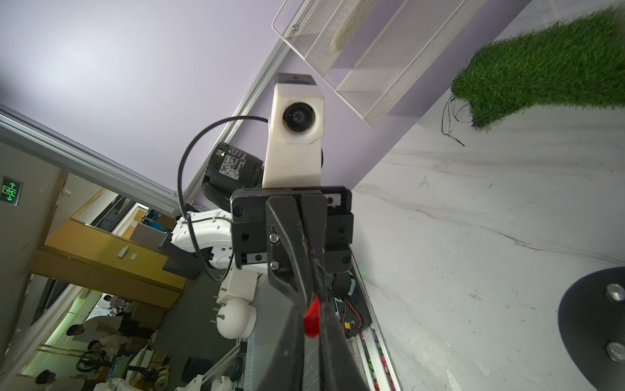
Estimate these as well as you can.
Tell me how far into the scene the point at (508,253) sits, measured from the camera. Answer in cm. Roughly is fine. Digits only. 33
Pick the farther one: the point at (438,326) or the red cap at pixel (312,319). point at (438,326)
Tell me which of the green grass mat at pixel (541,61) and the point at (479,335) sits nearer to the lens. point at (479,335)
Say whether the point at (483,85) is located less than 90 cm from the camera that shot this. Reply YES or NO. YES
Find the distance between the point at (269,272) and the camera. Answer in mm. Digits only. 165
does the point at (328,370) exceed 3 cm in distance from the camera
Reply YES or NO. YES
